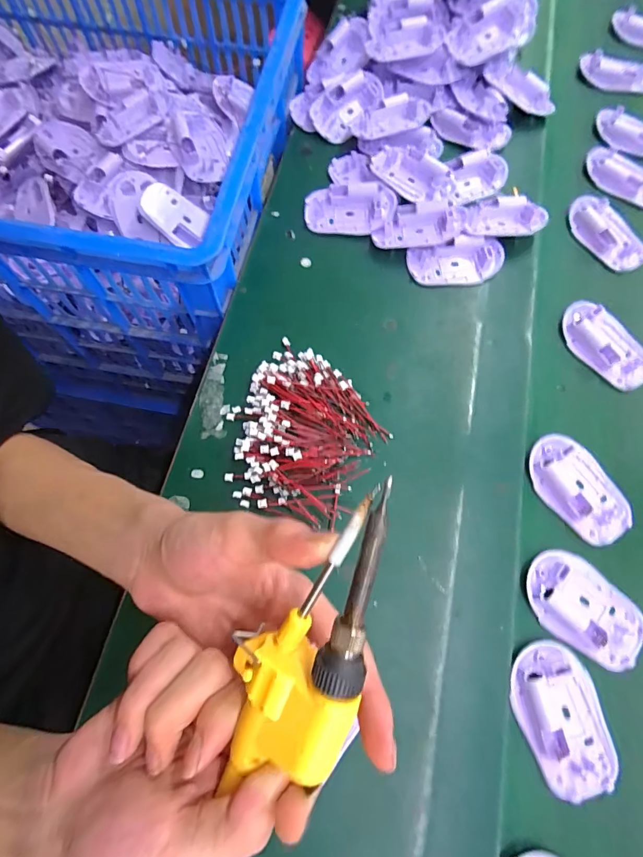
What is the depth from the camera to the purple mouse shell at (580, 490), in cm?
36.0
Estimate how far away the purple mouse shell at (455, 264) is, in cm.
43.3
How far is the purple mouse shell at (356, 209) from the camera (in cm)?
44.9
